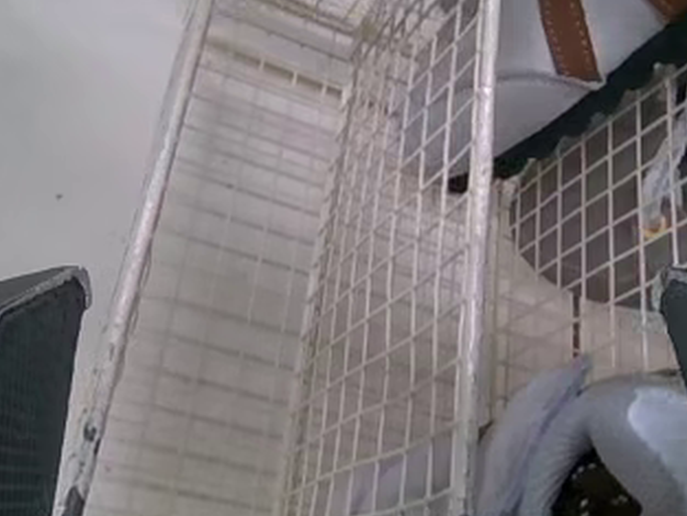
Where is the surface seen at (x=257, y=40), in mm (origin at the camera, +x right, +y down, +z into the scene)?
(-32, -81, 318)

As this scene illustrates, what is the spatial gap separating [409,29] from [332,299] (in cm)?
9.9

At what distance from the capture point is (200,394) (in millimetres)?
259

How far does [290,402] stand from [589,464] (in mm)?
145

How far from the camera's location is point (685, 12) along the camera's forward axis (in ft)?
0.689

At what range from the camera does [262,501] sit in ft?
0.842

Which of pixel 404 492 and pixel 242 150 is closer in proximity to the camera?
pixel 404 492

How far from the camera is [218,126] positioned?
29.9cm

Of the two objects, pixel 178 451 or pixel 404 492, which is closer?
pixel 404 492

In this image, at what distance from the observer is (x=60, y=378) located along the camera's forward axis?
94mm

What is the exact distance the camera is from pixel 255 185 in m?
0.296

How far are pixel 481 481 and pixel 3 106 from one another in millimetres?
203

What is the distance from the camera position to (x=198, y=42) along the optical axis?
7.72 inches

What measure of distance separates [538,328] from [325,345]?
0.078 m

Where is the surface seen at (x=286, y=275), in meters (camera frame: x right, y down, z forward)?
(-0.019, 0.006, 0.288)

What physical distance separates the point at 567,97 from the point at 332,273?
10.0cm

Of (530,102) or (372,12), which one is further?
(372,12)

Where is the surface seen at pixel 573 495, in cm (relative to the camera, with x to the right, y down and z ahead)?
(3.8, 3.9, 14.0)

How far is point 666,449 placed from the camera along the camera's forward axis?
11.5cm

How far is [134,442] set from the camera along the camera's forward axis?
0.808 ft

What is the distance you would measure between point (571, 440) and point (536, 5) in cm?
12.1
